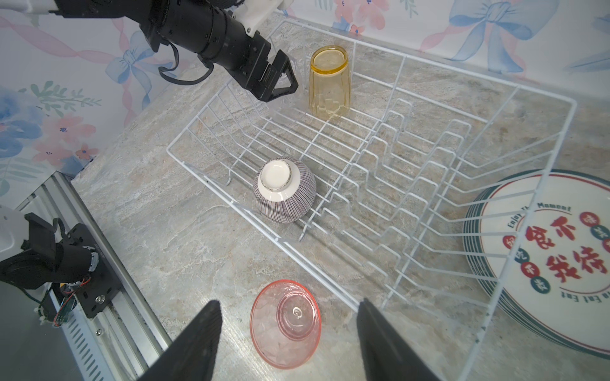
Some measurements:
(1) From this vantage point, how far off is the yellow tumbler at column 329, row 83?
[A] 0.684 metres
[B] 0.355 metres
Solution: B
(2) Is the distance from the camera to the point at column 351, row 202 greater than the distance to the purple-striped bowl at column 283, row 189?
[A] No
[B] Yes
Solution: B
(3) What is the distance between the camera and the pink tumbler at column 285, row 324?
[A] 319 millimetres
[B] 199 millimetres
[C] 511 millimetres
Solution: A
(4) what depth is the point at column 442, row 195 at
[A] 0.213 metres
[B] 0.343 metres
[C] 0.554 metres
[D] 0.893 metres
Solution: B
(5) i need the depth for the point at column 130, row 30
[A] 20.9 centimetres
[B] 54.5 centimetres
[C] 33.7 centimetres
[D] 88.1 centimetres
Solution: B
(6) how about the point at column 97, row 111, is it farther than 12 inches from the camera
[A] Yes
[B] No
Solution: A
